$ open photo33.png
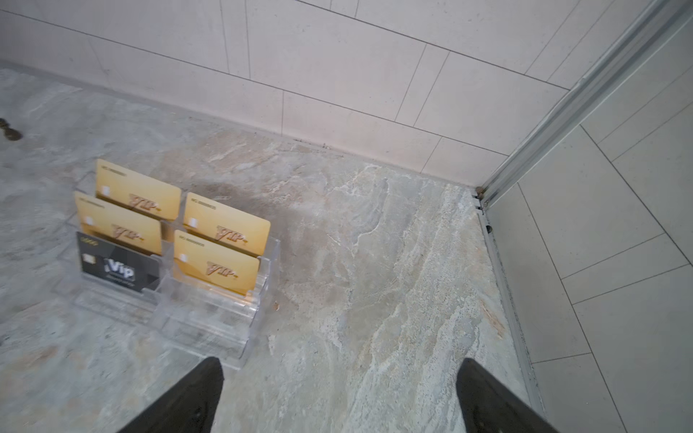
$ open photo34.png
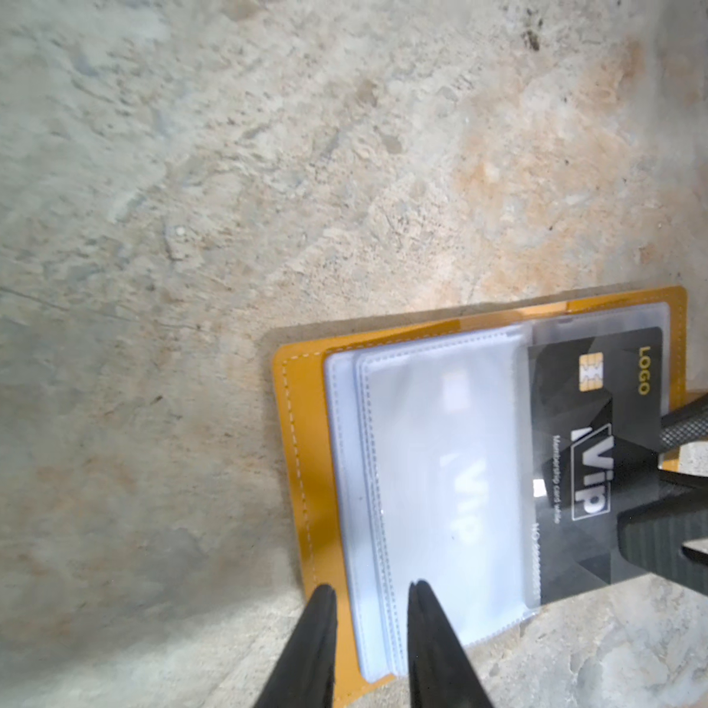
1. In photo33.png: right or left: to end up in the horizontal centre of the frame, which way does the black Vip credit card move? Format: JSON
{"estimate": "right"}
